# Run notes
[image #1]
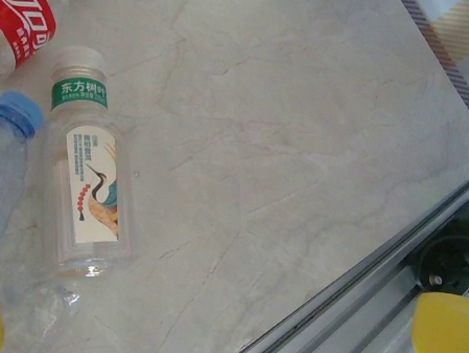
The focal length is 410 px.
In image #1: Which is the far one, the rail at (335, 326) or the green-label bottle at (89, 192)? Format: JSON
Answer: {"result": "rail"}
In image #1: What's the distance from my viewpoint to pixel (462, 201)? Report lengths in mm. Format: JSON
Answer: {"result_mm": 580}
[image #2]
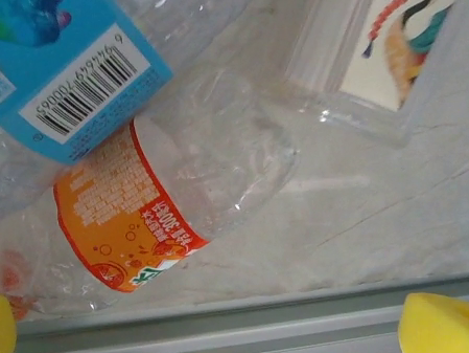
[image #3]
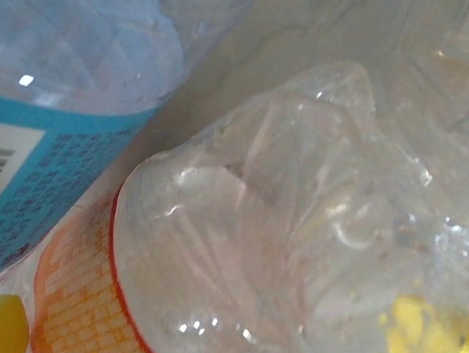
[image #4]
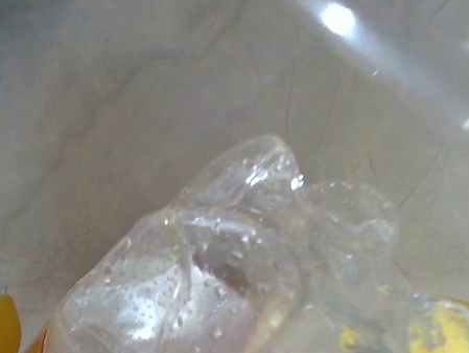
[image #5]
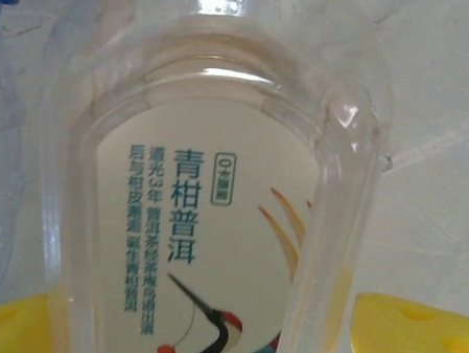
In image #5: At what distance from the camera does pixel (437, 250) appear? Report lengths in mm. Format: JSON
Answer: {"result_mm": 135}
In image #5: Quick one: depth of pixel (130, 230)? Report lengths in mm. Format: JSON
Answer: {"result_mm": 60}
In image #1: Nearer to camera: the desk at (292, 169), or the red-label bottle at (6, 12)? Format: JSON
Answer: {"result": "red-label bottle"}
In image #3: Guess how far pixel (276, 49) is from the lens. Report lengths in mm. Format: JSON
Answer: {"result_mm": 97}
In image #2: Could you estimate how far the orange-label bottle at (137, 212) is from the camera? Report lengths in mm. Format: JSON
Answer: {"result_mm": 140}
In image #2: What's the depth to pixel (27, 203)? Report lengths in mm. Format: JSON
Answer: {"result_mm": 140}
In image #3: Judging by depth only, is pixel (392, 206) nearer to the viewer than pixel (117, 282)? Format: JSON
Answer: {"result": false}
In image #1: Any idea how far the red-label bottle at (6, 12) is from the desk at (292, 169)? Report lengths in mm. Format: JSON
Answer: {"result_mm": 291}
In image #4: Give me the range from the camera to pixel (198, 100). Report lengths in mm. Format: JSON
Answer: {"result_mm": 86}
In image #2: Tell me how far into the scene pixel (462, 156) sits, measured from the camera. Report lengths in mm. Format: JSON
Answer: {"result_mm": 237}
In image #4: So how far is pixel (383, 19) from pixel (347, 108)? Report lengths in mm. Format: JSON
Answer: {"result_mm": 18}
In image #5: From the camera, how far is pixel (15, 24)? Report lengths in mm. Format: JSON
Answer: {"result_mm": 103}
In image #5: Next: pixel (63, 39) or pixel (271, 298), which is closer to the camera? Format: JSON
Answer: {"result": "pixel (271, 298)"}
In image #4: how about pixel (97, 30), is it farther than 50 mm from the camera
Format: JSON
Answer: {"result": true}
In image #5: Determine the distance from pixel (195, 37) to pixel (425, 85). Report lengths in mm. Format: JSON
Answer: {"result_mm": 64}
